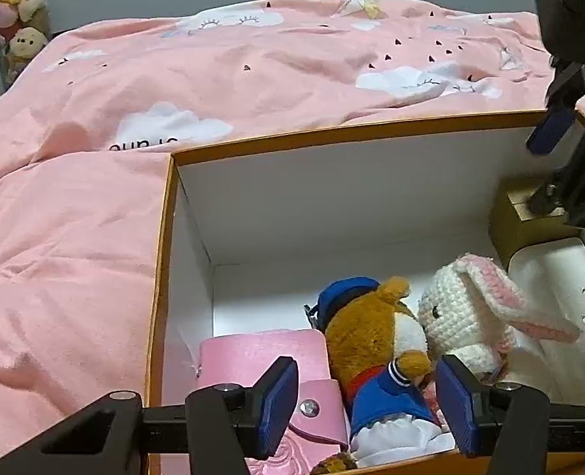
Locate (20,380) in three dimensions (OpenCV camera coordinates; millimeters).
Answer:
(-144, 71, 210)

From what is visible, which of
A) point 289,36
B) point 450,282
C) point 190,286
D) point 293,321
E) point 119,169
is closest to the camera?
point 450,282

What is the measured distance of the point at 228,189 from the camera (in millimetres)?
329

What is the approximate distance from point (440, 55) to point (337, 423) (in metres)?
0.66

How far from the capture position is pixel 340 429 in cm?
22.6

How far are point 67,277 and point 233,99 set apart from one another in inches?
13.10

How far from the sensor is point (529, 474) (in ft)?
0.20

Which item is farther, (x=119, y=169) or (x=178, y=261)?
(x=119, y=169)

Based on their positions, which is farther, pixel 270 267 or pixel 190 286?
pixel 270 267

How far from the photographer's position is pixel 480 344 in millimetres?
234

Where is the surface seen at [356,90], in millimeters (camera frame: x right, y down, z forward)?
(79, -194, 601)

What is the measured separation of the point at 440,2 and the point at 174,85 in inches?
73.01

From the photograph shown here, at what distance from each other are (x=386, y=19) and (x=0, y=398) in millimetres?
1057

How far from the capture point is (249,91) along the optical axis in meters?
0.56

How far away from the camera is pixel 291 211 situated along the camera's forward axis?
34.8 centimetres

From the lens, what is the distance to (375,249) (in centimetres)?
37.7

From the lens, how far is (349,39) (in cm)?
74.0

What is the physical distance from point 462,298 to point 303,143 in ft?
0.47

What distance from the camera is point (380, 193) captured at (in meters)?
0.34

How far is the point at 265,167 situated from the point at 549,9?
0.719 feet

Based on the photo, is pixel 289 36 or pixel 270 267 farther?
pixel 289 36

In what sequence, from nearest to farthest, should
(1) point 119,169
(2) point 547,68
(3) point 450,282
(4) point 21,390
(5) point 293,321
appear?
(4) point 21,390, (3) point 450,282, (5) point 293,321, (1) point 119,169, (2) point 547,68

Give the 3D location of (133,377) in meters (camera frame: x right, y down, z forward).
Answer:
(-0.092, 0.078, 0.253)
